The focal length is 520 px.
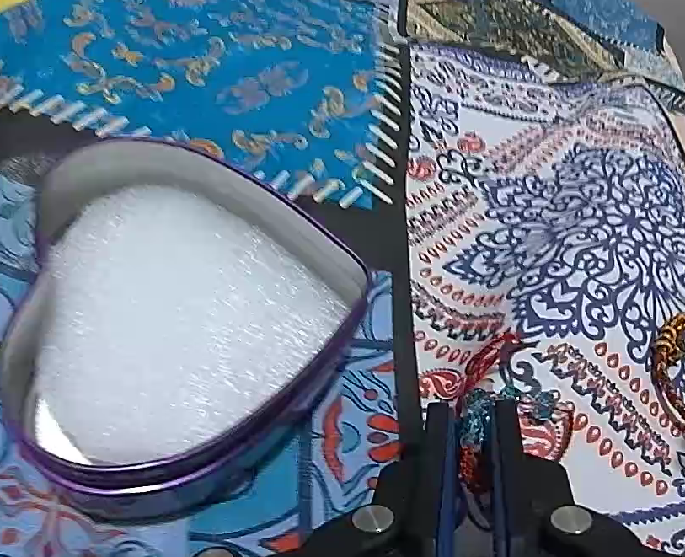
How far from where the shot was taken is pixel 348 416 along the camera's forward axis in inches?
5.79

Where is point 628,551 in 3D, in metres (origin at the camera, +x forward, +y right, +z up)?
(0.062, 0.041, -0.042)

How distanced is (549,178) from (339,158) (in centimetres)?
9.5

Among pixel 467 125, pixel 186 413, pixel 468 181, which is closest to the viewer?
pixel 186 413

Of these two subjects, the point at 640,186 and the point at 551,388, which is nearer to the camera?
the point at 551,388

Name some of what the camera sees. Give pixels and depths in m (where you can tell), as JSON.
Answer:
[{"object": "patterned bedspread", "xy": [584, 251], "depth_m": 0.163}, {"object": "open heart-shaped purple tin", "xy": [171, 487], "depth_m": 0.101}, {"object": "twisted copper bangle", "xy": [664, 361]}]

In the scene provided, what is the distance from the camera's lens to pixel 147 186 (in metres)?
0.155

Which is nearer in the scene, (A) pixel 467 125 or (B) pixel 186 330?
(B) pixel 186 330

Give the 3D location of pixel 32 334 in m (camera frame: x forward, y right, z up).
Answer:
(0.110, -0.077, -0.012)

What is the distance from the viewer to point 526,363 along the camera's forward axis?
13.2 centimetres

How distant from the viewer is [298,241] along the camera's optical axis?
0.490ft

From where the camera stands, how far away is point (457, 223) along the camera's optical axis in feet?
0.681

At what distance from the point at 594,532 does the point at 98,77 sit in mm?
222

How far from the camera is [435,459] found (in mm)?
95

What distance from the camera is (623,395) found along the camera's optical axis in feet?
0.419

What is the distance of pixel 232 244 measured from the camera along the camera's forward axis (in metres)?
0.148

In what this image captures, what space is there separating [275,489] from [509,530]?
0.071 metres
